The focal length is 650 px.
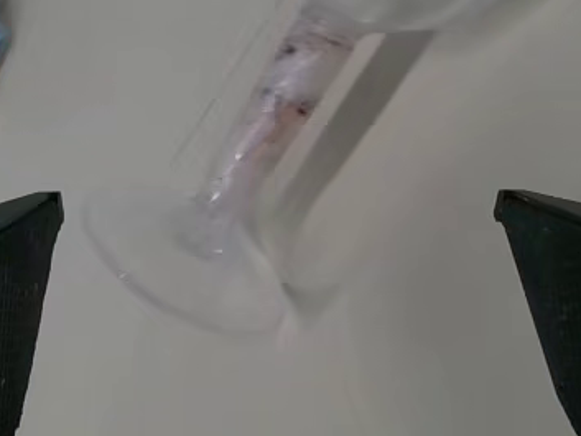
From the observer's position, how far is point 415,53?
0.604 feet

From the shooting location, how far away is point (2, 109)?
0.481m

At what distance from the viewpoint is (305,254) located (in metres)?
0.205

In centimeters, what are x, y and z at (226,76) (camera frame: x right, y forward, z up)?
(-2.7, 26.5, 5.9)

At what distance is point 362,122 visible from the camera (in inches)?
7.68

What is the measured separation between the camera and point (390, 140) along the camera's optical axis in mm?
188

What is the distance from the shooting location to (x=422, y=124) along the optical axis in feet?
0.594

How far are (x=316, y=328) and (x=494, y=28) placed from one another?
0.316 ft

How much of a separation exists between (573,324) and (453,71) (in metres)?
0.102

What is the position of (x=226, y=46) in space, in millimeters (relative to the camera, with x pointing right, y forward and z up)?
(-27, 271, 73)

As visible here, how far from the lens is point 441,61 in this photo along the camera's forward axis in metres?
0.179

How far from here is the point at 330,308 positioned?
194 millimetres

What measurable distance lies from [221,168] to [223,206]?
0.43 inches

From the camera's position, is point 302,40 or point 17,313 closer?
point 17,313

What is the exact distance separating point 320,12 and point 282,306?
9.2 centimetres

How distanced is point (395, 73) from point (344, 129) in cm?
2.3

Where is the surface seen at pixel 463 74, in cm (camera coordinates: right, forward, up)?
(4.5, 17.4, 3.8)

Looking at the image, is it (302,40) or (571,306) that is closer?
(571,306)

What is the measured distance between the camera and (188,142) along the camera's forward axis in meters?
0.274
